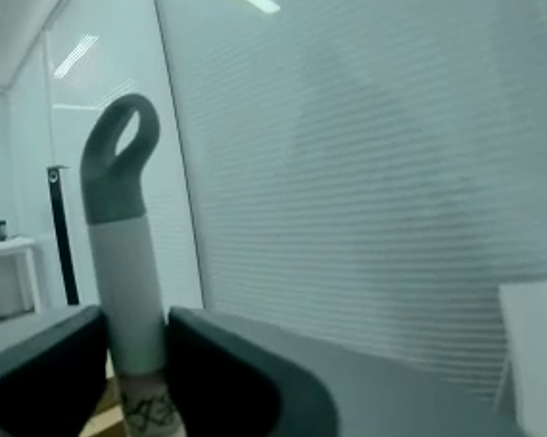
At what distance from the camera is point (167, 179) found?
0.962 meters

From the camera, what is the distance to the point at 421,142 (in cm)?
60.3

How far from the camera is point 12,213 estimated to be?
1862 millimetres

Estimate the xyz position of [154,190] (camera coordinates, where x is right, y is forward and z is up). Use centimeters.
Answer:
(-42.9, 100.5, 9.7)

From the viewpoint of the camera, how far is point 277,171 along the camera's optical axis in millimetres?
770

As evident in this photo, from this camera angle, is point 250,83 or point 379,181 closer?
point 379,181

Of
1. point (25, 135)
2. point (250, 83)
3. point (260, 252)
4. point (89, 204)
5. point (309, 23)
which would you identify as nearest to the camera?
point (89, 204)

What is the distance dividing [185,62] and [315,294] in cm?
78.6

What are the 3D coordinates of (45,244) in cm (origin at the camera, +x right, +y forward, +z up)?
(-160.1, 166.7, -25.1)

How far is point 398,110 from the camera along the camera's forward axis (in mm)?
607

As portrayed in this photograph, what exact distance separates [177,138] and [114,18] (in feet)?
2.214

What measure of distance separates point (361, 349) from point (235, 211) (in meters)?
0.493

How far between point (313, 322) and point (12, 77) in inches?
109.06

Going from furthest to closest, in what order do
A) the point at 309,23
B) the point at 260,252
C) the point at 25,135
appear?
the point at 25,135 → the point at 260,252 → the point at 309,23

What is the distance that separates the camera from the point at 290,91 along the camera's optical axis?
699 mm

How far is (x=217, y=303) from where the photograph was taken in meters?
0.969

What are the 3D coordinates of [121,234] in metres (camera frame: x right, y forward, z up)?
(-0.049, 0.087, -0.007)

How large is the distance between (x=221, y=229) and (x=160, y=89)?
21.03 inches

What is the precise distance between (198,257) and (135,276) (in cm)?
90.4

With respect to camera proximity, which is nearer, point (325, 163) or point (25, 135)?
point (325, 163)

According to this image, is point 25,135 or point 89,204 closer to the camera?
point 89,204

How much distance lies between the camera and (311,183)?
0.734 meters

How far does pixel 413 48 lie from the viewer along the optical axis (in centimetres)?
55.8
